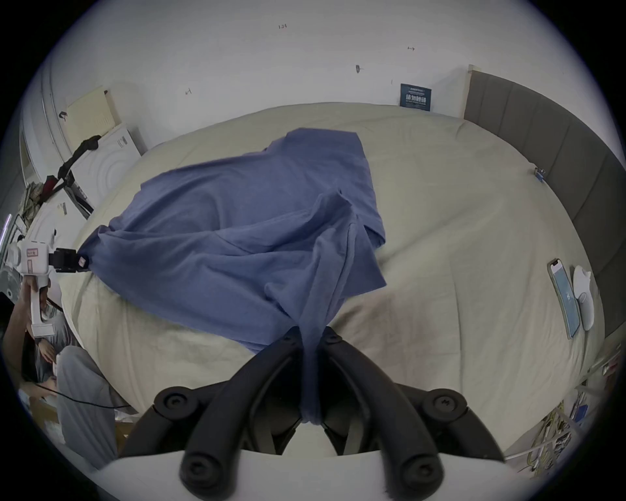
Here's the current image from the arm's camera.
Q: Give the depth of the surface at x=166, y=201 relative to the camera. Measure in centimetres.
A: 28.5
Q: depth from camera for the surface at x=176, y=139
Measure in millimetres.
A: 771
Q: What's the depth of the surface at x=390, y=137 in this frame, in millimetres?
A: 359
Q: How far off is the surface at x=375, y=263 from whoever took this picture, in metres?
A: 0.166
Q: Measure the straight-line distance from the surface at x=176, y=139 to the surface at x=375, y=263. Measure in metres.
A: 1.254
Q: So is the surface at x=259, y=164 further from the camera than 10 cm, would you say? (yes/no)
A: yes
